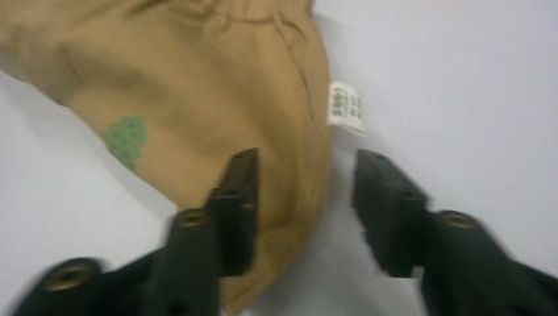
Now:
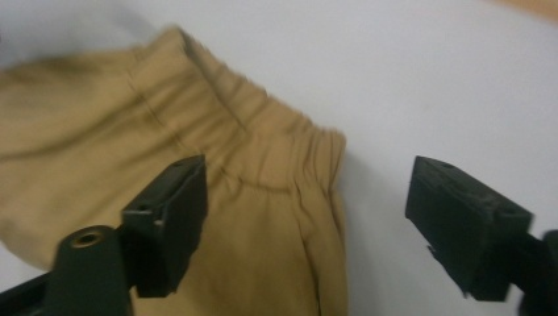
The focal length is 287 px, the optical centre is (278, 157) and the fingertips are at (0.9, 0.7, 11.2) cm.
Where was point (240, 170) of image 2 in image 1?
[227, 10]
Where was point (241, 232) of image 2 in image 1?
[235, 57]
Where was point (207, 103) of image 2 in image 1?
out of view
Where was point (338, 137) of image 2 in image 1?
out of view
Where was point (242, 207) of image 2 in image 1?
[233, 37]
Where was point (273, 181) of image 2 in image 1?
[257, 14]
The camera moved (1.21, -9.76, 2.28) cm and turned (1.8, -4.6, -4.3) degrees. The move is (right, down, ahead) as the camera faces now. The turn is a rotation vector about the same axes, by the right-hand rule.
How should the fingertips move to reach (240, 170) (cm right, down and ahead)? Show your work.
Same point in image 1: (227, 10)
Lens distortion: small
Corrected for the turn = (227, 10) rotated by (-1.8, 4.6, 4.3) degrees = (262, 20)
Shift in y = 20 − 170 = -150 px
Pixels from centre = 20 − 157 = -137 px
Depth = (focal length × move down − pixels from centre × move ahead) / shift = (287 × (-9.76) − (-137) × 2.28) / (-150) = (-2801.12 − (-312.36)) / (-150) = -2488.76 / (-150) = 16.6 cm
Right of the camera = (x − centre x) × depth / focal length = (240 − 278) × 16.6 / 287 = -2.2 cm
Down from the camera = (y − centre y) × depth / focal length = (170 − 157) × 16.6 / 287 = 0.8 cm
Offset = (right, down, depth) − fingertips = (-2.2, 0.8, 16.6) − (0.9, 0.7, 11.2) = (-3.1, 0.1, 5.4) cm
Would closing now pinch that exact spot? no
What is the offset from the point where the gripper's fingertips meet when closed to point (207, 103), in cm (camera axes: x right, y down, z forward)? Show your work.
Same point in image 1: out of view, so can't triangulate
Depth ≈ 18.0 cm
Right of the camera = (x − centre x) × depth / focal length = (207 − 278) × 18.0 / 287 = -4.5 cm
Down from the camera = (y − centre y) × depth / focal length = (103 − 157) × 18.0 / 287 = -3.4 cm
Offset = (right, down, depth) − fingertips = (-4.5, -3.4, 18.0) − (0.9, 0.7, 11.2) = (-5.4, -4.1, 6.8) cm
Would closing now pinch that exact spot? no
